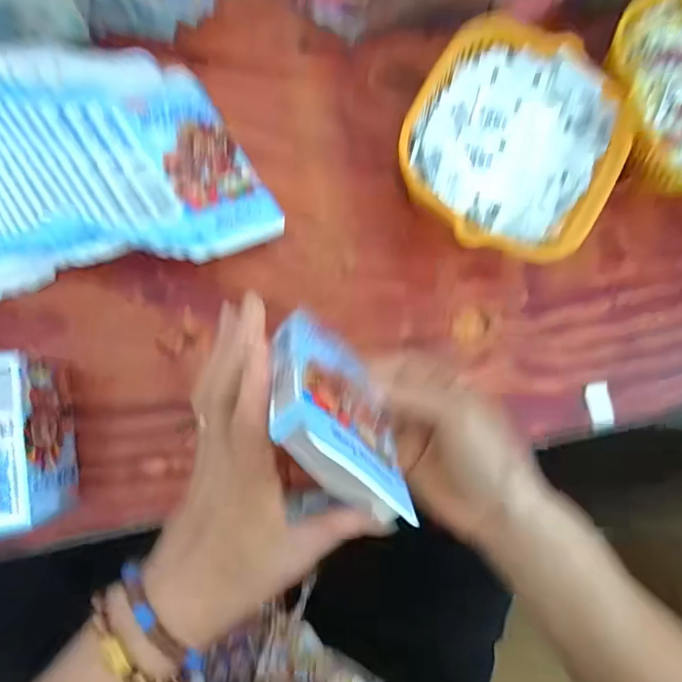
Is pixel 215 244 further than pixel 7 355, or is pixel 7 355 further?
pixel 215 244

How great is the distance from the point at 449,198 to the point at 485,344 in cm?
10.8

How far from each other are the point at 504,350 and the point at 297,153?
0.208 meters

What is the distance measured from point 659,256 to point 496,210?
156 millimetres

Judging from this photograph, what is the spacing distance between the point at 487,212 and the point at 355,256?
9.6cm

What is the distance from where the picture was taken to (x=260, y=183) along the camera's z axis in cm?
36.1

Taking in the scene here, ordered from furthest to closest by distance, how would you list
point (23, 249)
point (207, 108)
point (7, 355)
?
point (207, 108)
point (23, 249)
point (7, 355)

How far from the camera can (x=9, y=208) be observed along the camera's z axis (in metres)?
0.305

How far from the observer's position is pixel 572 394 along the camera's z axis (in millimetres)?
376

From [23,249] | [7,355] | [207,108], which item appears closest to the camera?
[7,355]

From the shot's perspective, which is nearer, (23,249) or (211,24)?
(23,249)

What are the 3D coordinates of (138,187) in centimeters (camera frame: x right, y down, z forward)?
(-12.5, -9.5, 31.6)

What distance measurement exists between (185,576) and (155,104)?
29.0 centimetres

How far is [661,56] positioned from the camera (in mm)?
357

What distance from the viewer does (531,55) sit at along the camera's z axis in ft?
1.144

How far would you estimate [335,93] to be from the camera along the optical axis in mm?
378

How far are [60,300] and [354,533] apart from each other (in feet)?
0.808

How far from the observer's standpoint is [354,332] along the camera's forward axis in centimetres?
36.1

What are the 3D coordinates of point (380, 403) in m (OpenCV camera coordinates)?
(0.022, 0.034, 0.273)

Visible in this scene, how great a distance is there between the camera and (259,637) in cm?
34.0

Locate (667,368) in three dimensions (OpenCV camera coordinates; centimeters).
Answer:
(25.1, 2.2, 38.7)

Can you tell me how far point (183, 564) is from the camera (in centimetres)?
24.7
